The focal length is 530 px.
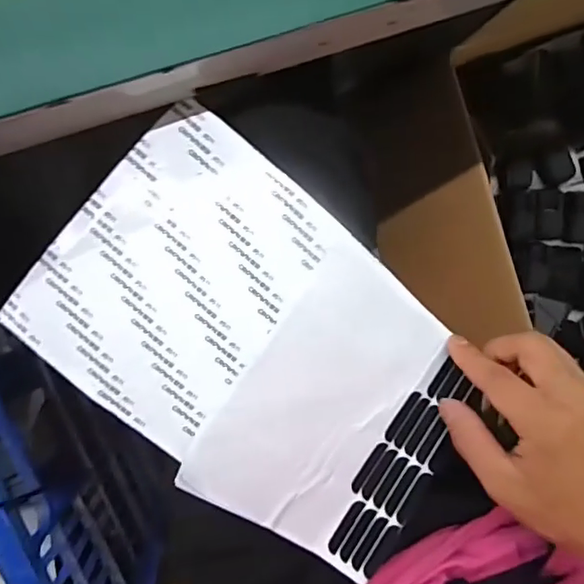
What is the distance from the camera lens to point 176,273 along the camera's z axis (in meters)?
0.30

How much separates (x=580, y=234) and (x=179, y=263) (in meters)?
0.59

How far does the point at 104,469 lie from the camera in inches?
22.63

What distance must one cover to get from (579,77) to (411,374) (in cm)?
58.1

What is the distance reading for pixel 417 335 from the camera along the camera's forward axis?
0.34 metres

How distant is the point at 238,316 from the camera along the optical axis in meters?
0.31

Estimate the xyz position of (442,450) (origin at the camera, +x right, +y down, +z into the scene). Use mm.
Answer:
(99, 105, 347)

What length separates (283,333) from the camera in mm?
311

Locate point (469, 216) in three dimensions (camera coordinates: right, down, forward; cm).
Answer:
(21.4, -9.1, 64.0)

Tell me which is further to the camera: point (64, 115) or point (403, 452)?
point (403, 452)

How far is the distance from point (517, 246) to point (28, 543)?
0.63m

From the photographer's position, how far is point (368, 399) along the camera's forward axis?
0.34 metres

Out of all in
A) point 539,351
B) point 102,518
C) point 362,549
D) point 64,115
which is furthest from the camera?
point 102,518

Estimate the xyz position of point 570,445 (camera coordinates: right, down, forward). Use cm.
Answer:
(14.9, 8.2, 27.9)

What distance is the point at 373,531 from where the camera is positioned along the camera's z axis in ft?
1.11

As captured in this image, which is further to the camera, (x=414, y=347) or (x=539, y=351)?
(x=414, y=347)

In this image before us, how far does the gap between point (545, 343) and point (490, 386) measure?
40 mm

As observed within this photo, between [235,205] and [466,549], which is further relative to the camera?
[466,549]

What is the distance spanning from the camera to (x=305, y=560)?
0.35 m

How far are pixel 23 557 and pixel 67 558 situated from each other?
0.10 metres

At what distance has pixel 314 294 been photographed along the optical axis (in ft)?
1.02

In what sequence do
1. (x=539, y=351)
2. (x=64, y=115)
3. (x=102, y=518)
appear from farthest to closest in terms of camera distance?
(x=102, y=518) → (x=539, y=351) → (x=64, y=115)

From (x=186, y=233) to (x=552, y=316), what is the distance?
561 millimetres
